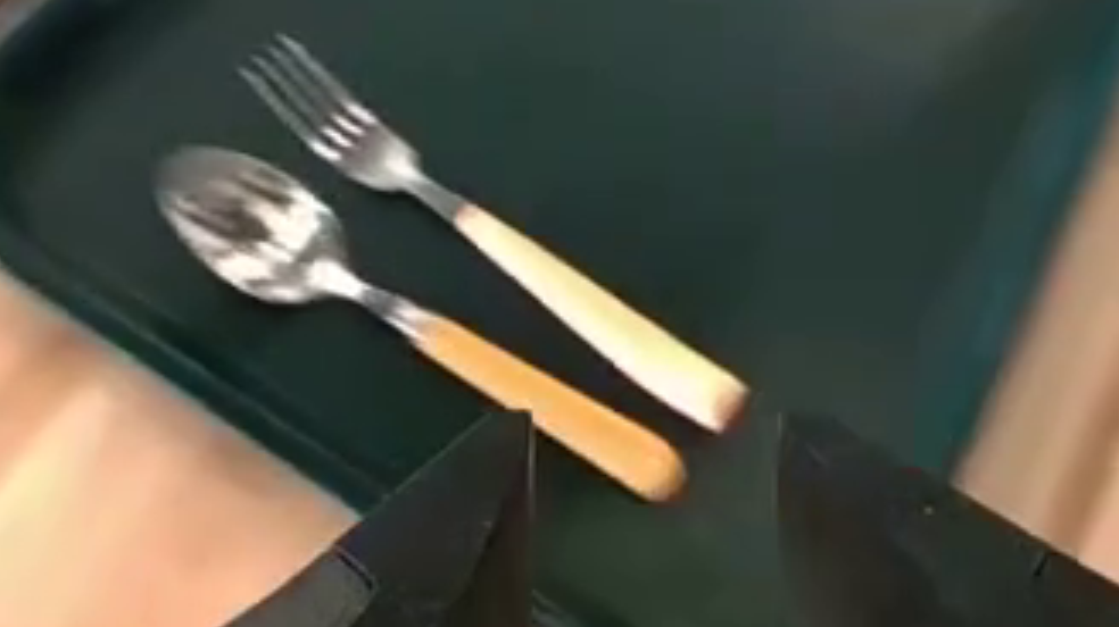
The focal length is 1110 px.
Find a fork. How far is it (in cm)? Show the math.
Location: (312, 103)
Edges: (254, 57), (728, 421)
Size in the image = √((728 - 254)² + (421 - 57)²) = 598 px
Real size ≈ 21.5 cm
Depth = focal length × real size / size in the image = 1110 × 21.5 / 598 = 39.9 cm
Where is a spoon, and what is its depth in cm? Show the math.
Location: (254, 223)
Edges: (162, 165), (661, 497)
Size in the image = √((661 - 162)² + (497 - 165)²) = 599 px
Real size ≈ 19.7 cm
Depth = focal length × real size / size in the image = 1110 × 19.7 / 599 = 36.5 cm
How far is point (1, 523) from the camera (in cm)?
33.1
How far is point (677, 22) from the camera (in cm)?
44.8
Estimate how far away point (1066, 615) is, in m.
0.066
